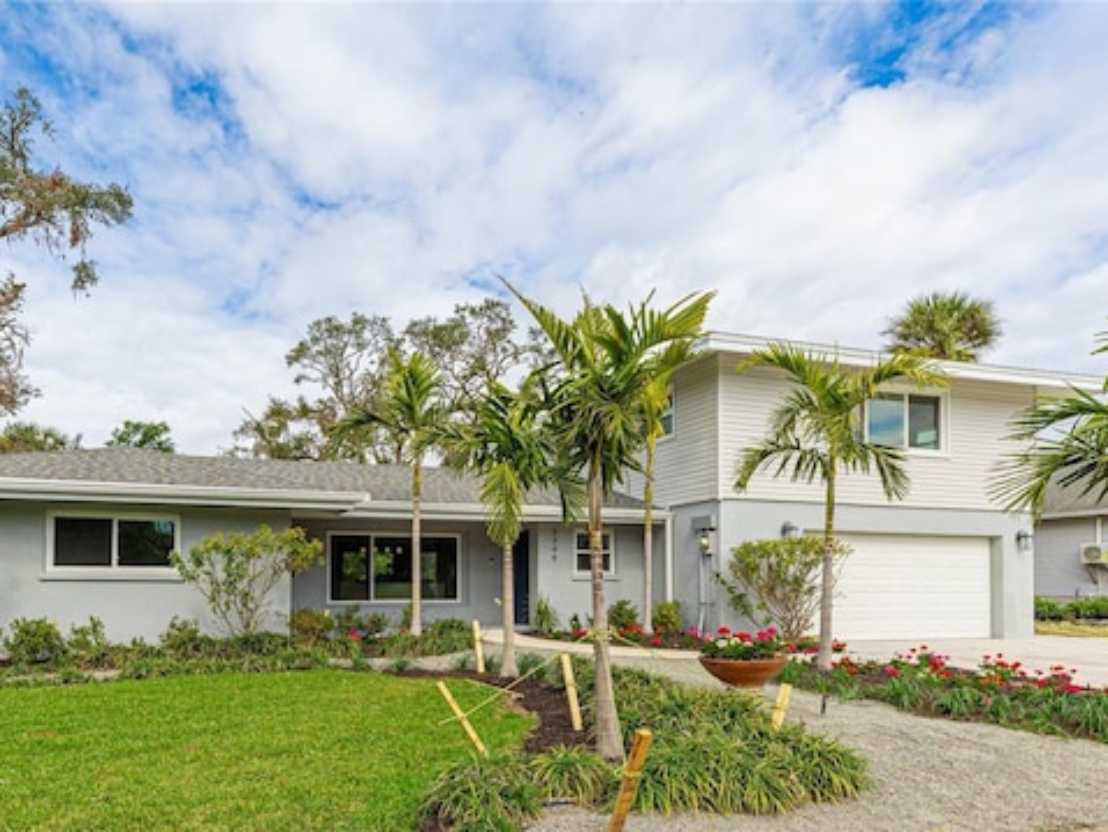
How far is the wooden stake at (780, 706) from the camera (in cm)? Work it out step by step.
Edge pixels: (787, 683), (774, 727)
Physical size ≈ 32.4 cm
Apparent size = √((787 − 774)² + (727 − 683)²) = 46 px
Focal length ≈ 840 px
Distance from the camera = focal length × physical size / apparent size = 840 × 32.4 / 46 = 591.7 cm
